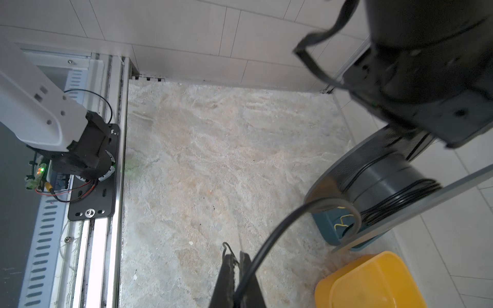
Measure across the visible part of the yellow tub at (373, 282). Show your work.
True size ≈ 21.9 cm
Edge pixels: (322, 279), (413, 279)
Size in the image = 413 - 322 = 91 px
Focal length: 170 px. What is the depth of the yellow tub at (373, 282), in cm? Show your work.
Depth = focal length * true size / size in the image = 170 * 21.9 / 91 = 40.9 cm
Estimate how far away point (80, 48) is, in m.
0.45
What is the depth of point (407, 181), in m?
0.19
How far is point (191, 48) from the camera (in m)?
0.50
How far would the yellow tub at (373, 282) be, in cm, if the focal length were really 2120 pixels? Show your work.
Depth = focal length * true size / size in the image = 2120 * 21.9 / 91 = 510.2 cm
